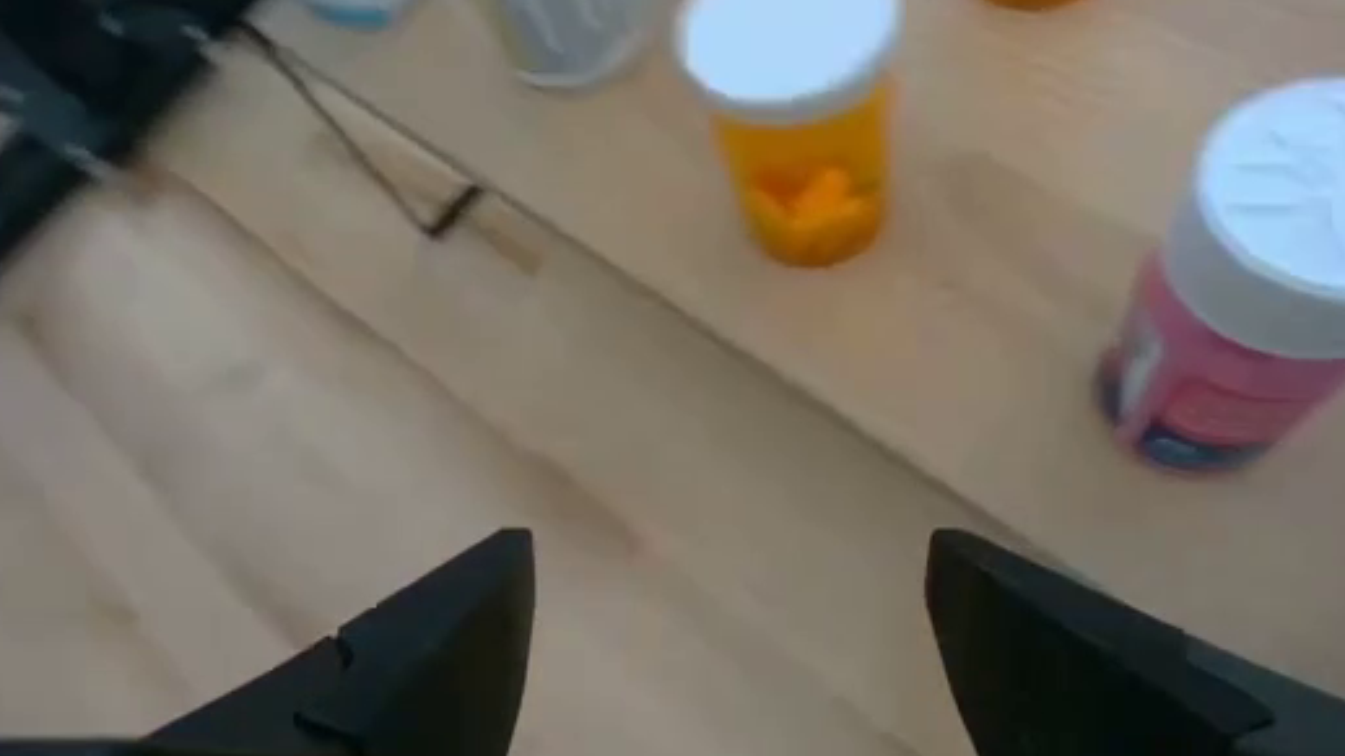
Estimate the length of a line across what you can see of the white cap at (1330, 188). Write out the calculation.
Real size ≈ 4.0 cm
Edge pixels: (1330, 81), (1330, 357)
Size in pixels = 357 − 81 = 276 px
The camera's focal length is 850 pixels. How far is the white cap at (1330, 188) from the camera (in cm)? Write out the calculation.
Depth = focal length × real size / size in pixels = 850 × 4.0 / 276 = 12.3 cm
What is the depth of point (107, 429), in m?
0.472
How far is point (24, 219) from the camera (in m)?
0.543
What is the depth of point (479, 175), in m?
0.269
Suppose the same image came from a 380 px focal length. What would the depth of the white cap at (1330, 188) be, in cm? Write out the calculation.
Depth = focal length × real size / size in pixels = 380 × 4.0 / 276 = 5.5 cm
